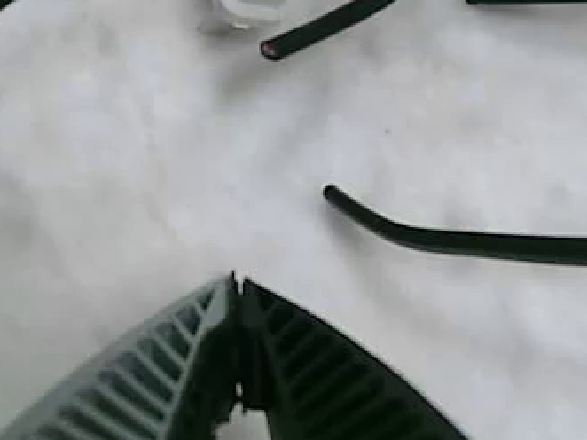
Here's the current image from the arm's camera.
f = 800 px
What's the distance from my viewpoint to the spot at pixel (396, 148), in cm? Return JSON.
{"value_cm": 14.8}
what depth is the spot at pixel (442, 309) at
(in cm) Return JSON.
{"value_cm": 14.2}
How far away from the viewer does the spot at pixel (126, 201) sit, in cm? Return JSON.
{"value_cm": 16.2}
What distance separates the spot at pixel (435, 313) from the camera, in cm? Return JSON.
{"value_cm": 14.2}
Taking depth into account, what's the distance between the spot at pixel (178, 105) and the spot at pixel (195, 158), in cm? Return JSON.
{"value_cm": 1.2}
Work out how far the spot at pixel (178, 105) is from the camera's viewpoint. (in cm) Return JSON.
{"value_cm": 16.1}
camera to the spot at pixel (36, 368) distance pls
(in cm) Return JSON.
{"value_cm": 16.3}
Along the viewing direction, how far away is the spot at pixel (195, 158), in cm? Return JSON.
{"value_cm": 15.9}
